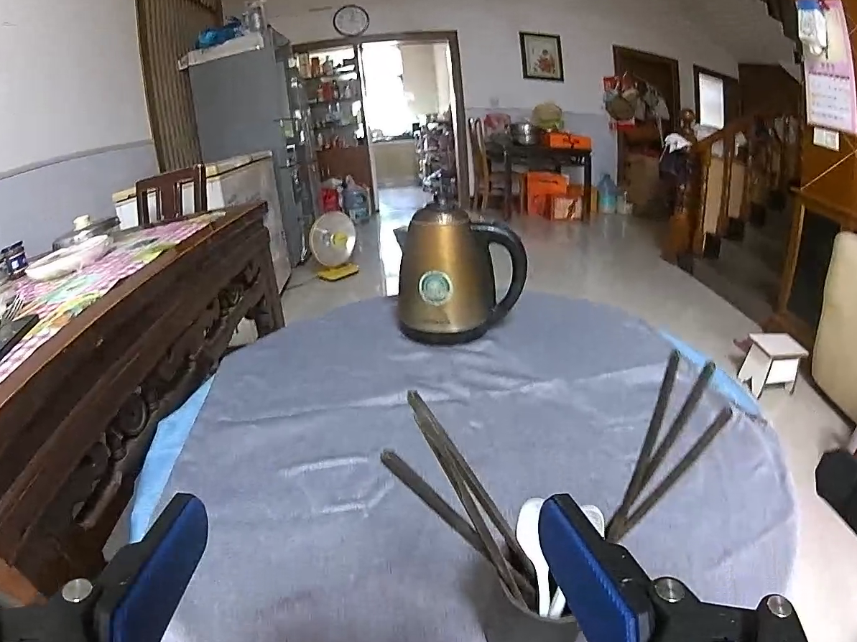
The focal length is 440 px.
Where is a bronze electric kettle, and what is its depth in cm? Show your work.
Position in the image: (453, 275)
Endpoints: (461, 210), (461, 342)
Apparent size = 342 - 210 = 132 px
Physical size ≈ 21.3 cm
Distance = focal length × physical size / apparent size = 440 × 21.3 / 132 = 71.0 cm
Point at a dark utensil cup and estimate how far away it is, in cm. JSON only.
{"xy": [529, 632], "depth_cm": 23.1}
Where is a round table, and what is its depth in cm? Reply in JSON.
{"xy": [342, 531], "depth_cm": 42.1}
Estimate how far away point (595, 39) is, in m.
3.319
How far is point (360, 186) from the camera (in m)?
4.409
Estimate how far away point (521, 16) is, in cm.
331.1
